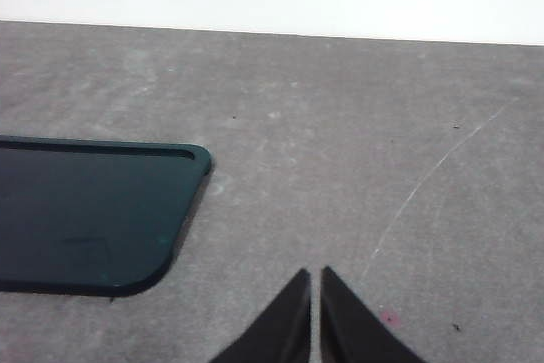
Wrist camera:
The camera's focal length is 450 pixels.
**Question:** Would you say the black tray @ column 80, row 217 is less than 17 cm from the gripper's fingertips?
**Answer:** no

